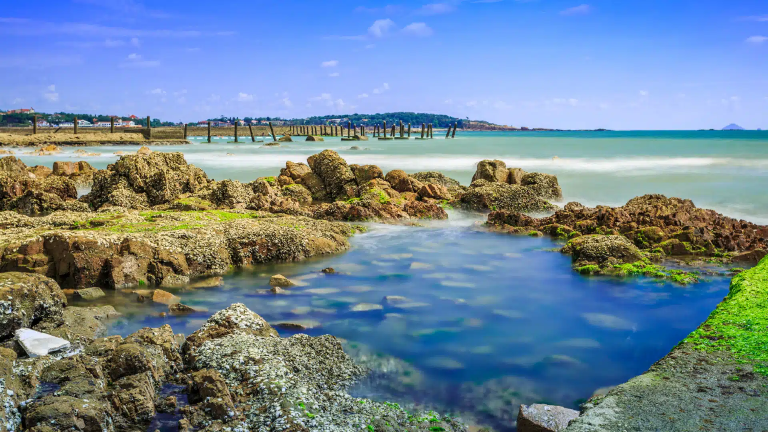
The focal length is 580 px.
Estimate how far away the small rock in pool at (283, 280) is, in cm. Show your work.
Edges: (269, 284), (294, 284)
True size: about 36.0 cm
Apparent size = 294 - 269 = 25 px
Distance from the camera = focal length * true size / apparent size = 580 * 36.0 / 25 = 835.2 cm
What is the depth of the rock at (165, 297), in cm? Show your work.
Edges: (152, 294), (179, 302)
True size: about 35.3 cm
Apparent size = sqrt((179 - 152)^2 + (302 - 294)^2) = 28 px
Distance from the camera = focal length * true size / apparent size = 580 * 35.3 / 28 = 731.2 cm
